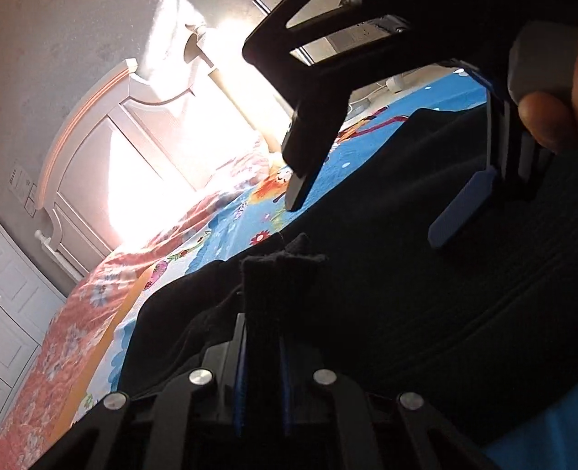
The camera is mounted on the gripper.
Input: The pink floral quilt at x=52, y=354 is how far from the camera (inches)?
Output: It's about 30.5 inches away.
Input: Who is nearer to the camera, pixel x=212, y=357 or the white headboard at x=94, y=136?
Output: It looks like pixel x=212, y=357 is nearer.
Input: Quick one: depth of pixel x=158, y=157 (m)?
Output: Looks like 0.941 meters.
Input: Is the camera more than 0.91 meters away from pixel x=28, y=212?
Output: yes
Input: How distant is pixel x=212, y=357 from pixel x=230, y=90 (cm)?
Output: Roughly 91.5 centimeters in a straight line.
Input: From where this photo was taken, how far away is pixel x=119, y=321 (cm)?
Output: About 51.8 centimeters.
